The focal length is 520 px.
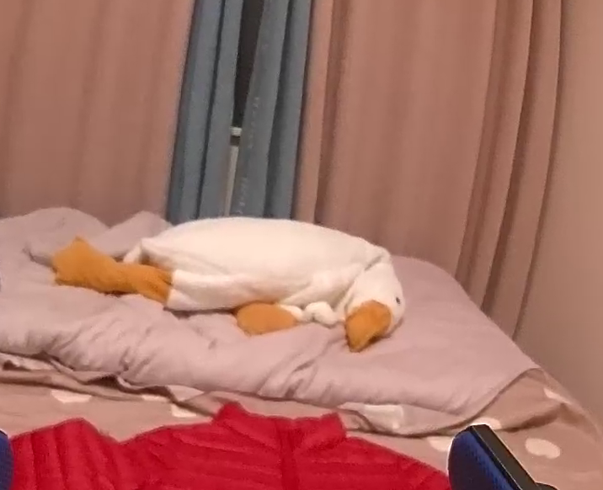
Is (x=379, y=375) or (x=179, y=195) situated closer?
(x=379, y=375)

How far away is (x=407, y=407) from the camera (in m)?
0.848

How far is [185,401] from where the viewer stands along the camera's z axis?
0.766m

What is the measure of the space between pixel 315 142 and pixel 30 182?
3.110 ft

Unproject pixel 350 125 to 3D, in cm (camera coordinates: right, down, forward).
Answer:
(15.9, -37.4, 160.7)

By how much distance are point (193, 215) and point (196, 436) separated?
1043 mm

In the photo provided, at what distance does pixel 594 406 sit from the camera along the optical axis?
1292 millimetres

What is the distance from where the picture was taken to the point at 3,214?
156.9 centimetres

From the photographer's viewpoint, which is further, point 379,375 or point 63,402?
point 379,375

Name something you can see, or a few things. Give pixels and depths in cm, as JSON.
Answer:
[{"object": "bunched lilac duvet", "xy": [237, 364], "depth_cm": 81.8}, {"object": "white goose plush", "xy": [280, 275], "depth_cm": 103.5}]

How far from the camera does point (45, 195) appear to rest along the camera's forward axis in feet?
5.192

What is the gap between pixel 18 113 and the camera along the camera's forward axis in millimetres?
1517

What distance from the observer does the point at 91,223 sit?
1445mm

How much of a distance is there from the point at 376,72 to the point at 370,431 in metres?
1.165

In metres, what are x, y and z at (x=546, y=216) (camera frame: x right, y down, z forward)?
(0.889, -0.112, 1.733)

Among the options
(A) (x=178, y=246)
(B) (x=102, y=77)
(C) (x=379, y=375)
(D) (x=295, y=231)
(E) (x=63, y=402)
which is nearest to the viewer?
(E) (x=63, y=402)

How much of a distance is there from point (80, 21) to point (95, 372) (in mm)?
1241

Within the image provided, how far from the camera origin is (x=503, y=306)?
5.889ft
